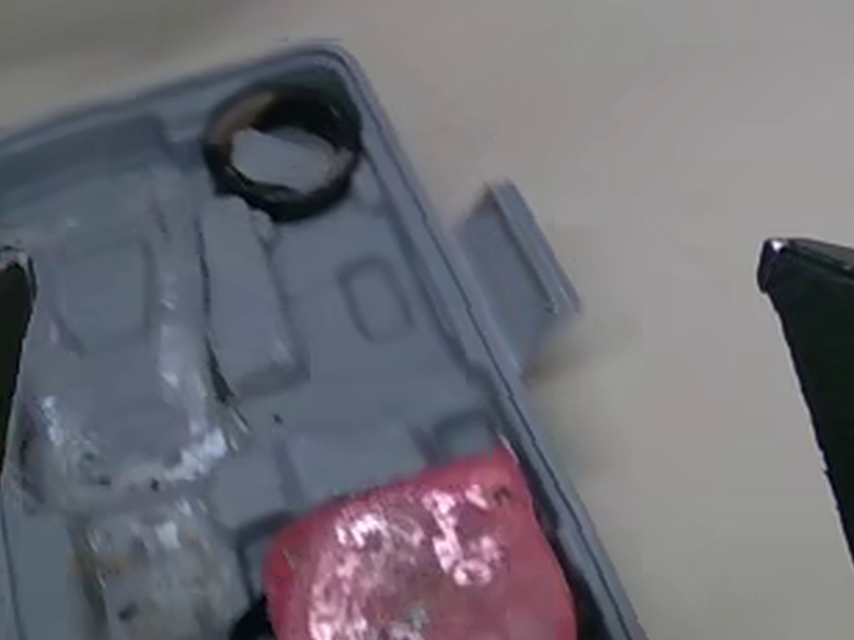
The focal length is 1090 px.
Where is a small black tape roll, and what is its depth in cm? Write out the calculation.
Location: (298, 106)
Edges: (203, 152), (359, 152)
Size in pixels = 359 - 203 = 156 px
Real size ≈ 4.4 cm
Distance = focal length × real size / size in pixels = 1090 × 4.4 / 156 = 30.7 cm
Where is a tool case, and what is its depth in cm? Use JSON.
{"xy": [237, 369], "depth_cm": 26.4}
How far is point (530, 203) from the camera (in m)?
0.30
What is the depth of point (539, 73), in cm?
33.2
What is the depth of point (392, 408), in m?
0.26
